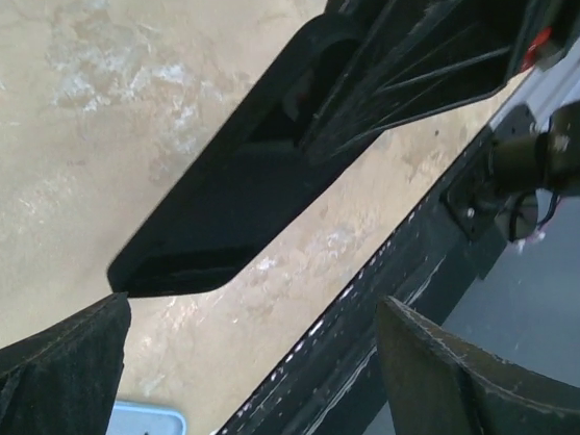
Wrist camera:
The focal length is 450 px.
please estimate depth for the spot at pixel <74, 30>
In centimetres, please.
31.4 cm
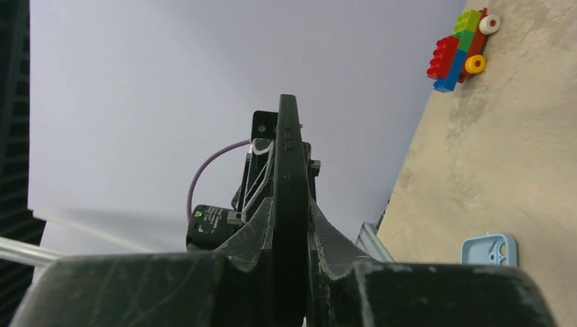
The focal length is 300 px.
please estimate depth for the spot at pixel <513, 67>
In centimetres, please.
40.3 cm
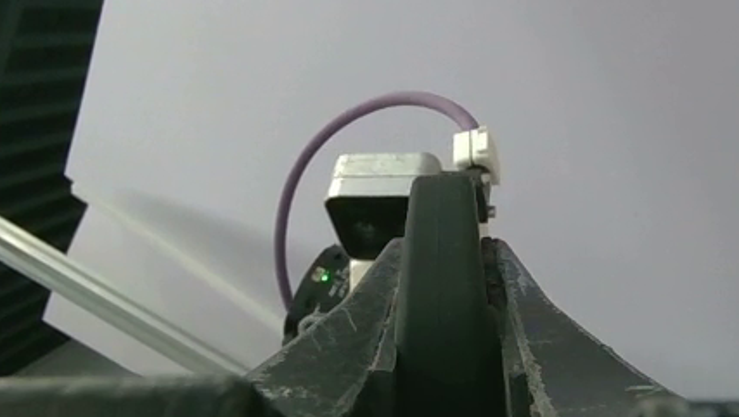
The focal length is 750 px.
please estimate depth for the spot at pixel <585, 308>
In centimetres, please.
80.5 cm
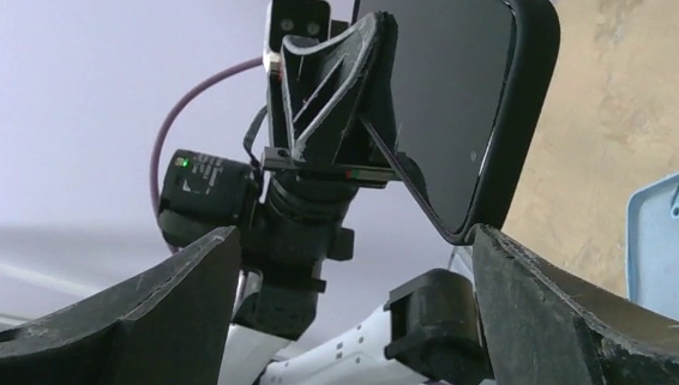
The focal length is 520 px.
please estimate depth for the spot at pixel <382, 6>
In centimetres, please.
23.3 cm
